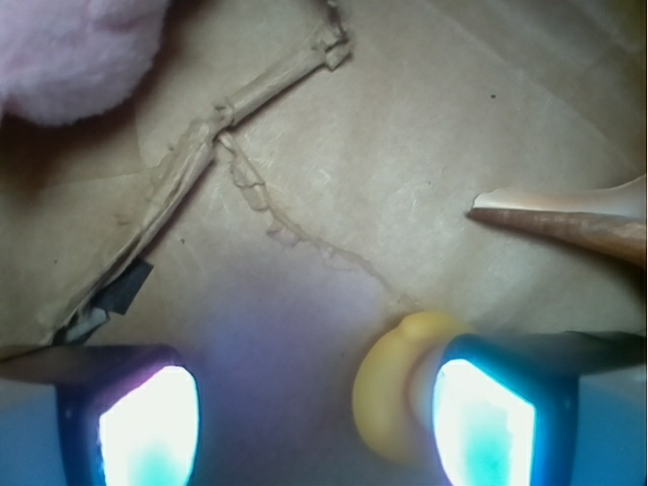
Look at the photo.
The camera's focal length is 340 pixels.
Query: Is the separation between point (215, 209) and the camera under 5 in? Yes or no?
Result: yes
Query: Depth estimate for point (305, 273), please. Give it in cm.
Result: It's roughly 7.6 cm from the lens.
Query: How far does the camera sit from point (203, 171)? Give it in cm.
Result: That's 7.5 cm.
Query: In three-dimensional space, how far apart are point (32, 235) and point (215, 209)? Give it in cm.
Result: Approximately 4.3 cm.
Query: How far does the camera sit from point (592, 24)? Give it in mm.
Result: 73 mm or so.
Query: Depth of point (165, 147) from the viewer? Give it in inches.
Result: I'd estimate 3.0 in.
